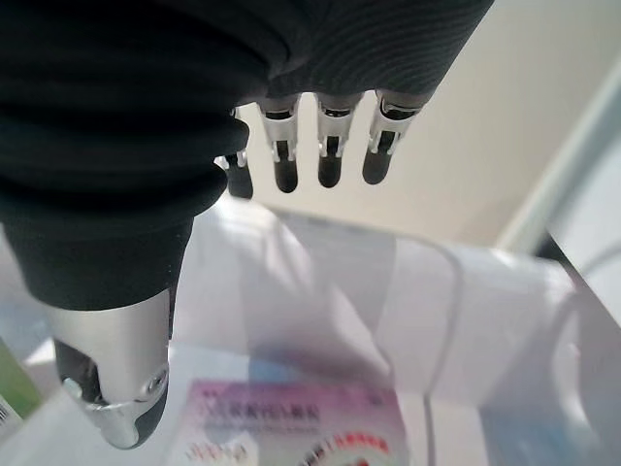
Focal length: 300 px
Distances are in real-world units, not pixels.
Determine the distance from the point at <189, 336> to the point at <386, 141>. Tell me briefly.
Roughly 179 millimetres in a straight line.
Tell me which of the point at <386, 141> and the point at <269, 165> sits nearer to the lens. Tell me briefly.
The nearer one is the point at <386, 141>.
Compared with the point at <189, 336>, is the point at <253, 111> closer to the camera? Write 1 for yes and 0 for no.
0
